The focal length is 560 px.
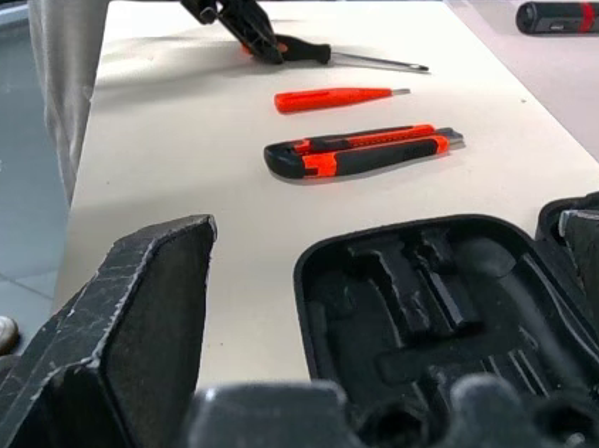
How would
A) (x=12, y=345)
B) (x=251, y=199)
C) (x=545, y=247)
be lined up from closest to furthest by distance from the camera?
(x=545, y=247), (x=251, y=199), (x=12, y=345)

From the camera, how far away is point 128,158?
414mm

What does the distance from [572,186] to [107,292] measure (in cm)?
39.7

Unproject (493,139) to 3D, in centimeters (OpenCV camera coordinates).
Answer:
(15.8, -6.9, 44.2)

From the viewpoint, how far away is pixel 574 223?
0.306ft

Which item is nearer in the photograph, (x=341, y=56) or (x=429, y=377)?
(x=429, y=377)

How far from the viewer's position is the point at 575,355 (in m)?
0.257

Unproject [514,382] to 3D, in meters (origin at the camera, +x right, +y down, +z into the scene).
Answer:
(0.100, 0.073, 0.252)

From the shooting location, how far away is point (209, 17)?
496 millimetres

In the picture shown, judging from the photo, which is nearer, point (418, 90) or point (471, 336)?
point (471, 336)

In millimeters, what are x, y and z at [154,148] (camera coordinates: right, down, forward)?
(-106, -56, 425)

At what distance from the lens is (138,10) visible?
0.650 metres

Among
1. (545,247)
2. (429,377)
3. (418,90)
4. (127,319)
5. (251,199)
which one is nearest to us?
(127,319)

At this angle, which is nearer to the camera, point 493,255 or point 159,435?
point 159,435

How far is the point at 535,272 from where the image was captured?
0.295 meters

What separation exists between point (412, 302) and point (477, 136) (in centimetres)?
21.2

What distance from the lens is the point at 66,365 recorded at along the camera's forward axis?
6.0 centimetres

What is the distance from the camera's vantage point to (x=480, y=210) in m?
0.372

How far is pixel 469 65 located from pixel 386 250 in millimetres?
325

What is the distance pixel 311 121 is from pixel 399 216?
0.134 metres

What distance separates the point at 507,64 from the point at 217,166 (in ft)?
1.110

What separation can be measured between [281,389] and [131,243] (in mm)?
37

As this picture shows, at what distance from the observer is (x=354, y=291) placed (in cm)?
30.3
